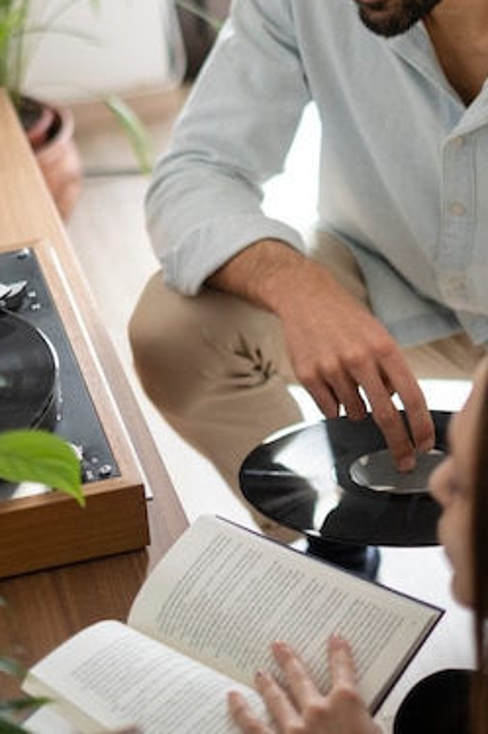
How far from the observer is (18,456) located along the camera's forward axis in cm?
86

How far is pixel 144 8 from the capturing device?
3000 mm

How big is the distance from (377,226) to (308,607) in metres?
0.82

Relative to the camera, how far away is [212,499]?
6.79 ft

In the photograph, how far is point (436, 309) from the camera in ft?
6.10

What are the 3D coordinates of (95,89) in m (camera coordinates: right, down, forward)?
(-0.30, -0.57, 3.07)

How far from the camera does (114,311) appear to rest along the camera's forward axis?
251 centimetres

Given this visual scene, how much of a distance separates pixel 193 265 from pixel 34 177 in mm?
233

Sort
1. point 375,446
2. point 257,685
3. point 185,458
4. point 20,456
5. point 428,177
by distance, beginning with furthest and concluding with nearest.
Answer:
point 185,458 > point 428,177 > point 375,446 > point 257,685 > point 20,456

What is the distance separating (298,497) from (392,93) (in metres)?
0.65

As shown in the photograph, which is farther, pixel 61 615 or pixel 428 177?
pixel 428 177

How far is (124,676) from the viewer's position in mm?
1029

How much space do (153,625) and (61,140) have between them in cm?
156

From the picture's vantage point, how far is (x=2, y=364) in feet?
4.04

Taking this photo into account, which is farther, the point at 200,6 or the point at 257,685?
the point at 200,6

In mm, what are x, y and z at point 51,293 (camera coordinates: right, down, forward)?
(-182, -69, 1428)

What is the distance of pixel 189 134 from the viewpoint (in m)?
1.76

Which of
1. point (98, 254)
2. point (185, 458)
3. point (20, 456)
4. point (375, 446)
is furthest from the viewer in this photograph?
point (98, 254)

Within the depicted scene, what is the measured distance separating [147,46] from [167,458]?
118 cm

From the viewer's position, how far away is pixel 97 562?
1185 millimetres

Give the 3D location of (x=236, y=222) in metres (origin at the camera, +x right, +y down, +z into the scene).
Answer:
(-0.01, -0.16, 1.64)

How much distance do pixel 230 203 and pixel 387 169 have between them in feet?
0.73
